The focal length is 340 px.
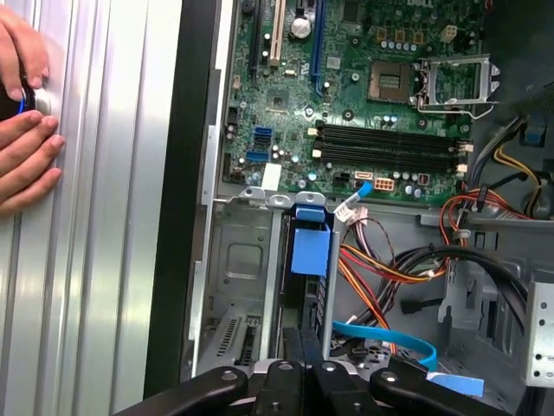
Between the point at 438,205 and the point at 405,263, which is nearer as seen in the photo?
the point at 405,263

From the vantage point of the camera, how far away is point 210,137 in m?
0.191

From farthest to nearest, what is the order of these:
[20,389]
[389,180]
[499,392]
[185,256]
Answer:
1. [20,389]
2. [389,180]
3. [499,392]
4. [185,256]

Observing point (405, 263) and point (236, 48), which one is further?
point (236, 48)

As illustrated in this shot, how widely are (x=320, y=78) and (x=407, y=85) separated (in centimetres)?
8.7

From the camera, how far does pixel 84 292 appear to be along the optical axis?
35.9 cm

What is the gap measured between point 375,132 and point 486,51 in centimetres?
14.0

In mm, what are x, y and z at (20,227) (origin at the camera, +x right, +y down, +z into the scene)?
(-273, 16, 359)

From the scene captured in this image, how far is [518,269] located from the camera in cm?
25.5

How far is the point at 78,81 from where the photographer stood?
36.0 centimetres

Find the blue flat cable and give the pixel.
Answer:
(402, 338)

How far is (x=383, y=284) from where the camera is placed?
299 millimetres

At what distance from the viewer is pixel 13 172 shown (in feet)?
1.087

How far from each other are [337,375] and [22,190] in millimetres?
370

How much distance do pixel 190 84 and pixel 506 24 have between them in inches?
12.13

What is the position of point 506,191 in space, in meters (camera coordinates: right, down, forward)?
(0.238, -0.021, 0.352)

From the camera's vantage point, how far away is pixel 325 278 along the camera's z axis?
211 mm

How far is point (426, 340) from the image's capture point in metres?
0.357
